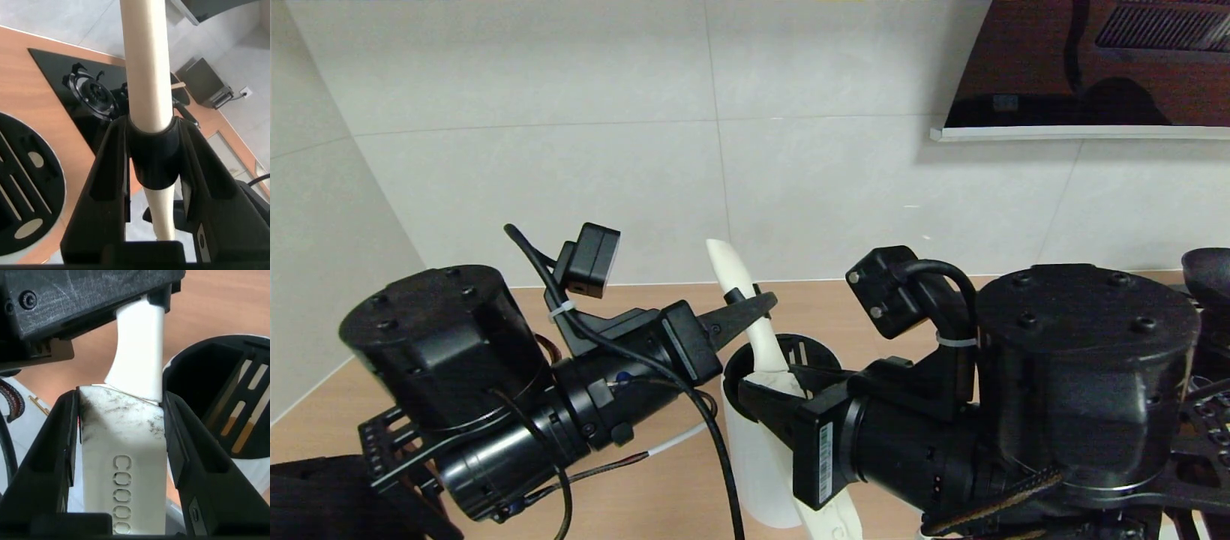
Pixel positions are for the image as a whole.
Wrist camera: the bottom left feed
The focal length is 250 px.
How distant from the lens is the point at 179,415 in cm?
11.2

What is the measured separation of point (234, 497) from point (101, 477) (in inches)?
2.62

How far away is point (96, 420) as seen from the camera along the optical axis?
120 mm

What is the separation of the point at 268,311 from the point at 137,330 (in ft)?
1.91

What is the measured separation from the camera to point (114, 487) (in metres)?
0.12

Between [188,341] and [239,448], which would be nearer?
[239,448]

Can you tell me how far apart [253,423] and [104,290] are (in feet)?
0.64

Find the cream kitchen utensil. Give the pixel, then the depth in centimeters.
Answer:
[125, 443], 12.1 centimeters

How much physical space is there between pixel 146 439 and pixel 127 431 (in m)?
0.01

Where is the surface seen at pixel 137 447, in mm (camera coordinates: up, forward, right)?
(-21, 121, 0)

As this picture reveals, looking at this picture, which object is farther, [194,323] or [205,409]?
[194,323]

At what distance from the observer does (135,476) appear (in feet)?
0.41

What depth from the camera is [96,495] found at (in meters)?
0.12

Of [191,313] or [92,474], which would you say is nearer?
[92,474]

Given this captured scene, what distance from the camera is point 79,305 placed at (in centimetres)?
10.0

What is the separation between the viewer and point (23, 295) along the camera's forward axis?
0.10 meters

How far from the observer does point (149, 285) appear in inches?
3.95

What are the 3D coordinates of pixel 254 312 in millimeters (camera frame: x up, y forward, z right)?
(210, 596, 267)
